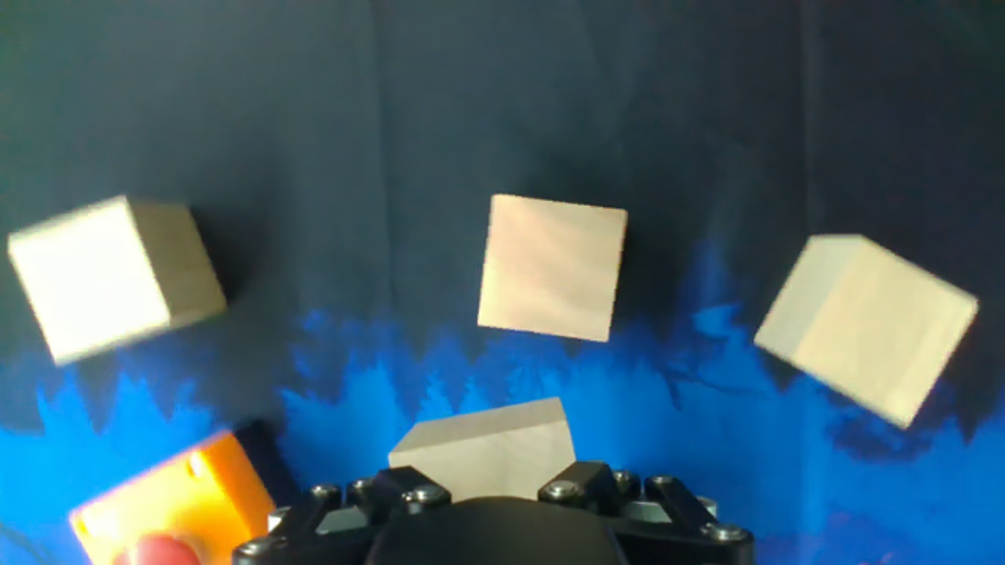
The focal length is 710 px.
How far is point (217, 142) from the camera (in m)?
0.366
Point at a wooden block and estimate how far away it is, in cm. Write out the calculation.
Location: (113, 267)
Edges: (93, 206), (137, 339)
Span in the image = √((137 - 93)² + (339 - 206)²) = 140 px
Physical span ≈ 6.0 cm
Distance from the camera = focal length × physical span / span in the image = 710 × 6.0 / 140 = 30.4 cm
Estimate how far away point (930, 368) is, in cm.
30.8
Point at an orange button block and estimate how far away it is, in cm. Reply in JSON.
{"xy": [197, 501], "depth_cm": 31.0}
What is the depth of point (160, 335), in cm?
37.1
